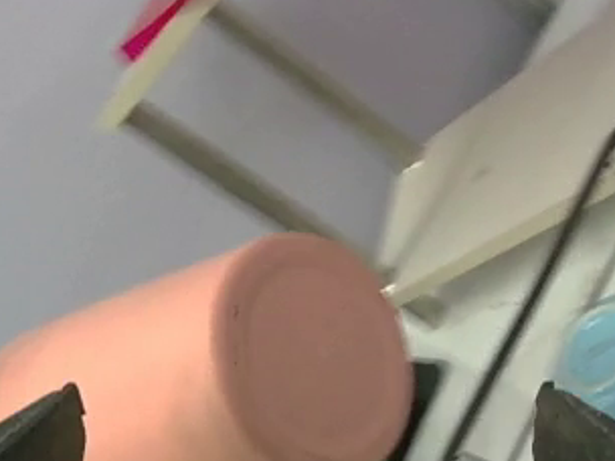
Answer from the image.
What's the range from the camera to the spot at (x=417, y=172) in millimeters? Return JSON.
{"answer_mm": 783}
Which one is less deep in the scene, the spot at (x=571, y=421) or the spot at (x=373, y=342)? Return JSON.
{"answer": "spot at (x=571, y=421)"}
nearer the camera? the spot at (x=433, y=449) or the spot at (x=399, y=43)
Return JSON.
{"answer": "spot at (x=433, y=449)"}
